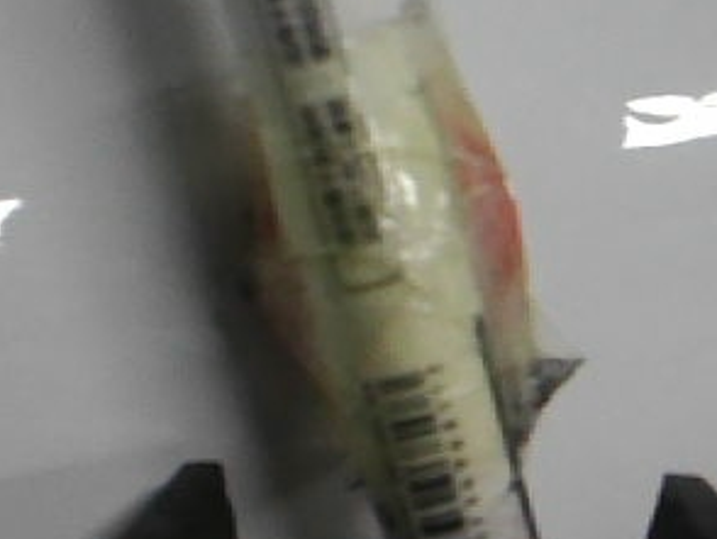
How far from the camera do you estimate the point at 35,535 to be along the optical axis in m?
0.127

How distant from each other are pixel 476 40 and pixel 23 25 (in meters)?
0.051

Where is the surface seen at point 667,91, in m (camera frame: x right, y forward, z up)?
(0.040, 0.151, 0.023)

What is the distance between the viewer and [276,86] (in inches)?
4.33

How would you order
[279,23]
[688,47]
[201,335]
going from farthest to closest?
[688,47] → [201,335] → [279,23]

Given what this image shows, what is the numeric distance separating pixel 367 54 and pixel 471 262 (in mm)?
22

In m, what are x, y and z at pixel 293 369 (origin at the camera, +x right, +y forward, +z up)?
(-0.007, 0.135, -0.011)

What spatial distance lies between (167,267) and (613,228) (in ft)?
0.187

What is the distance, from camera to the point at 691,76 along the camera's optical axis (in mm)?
152

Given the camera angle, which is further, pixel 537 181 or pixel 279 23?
pixel 537 181

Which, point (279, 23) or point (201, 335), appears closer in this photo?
point (279, 23)

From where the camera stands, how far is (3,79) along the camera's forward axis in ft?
0.397

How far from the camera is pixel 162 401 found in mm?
130

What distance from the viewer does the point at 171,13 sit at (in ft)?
0.415

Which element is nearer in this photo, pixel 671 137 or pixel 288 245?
pixel 288 245

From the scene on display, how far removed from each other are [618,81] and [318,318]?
58 mm

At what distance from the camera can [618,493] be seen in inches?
6.10

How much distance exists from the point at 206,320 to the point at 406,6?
0.042 meters

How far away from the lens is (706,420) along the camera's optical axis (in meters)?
0.159

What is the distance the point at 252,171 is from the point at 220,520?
4.1 centimetres

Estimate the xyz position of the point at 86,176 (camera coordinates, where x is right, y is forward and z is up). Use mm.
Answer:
(-28, 125, 10)

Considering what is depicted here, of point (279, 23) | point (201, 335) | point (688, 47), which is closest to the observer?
point (279, 23)

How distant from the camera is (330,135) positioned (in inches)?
4.28
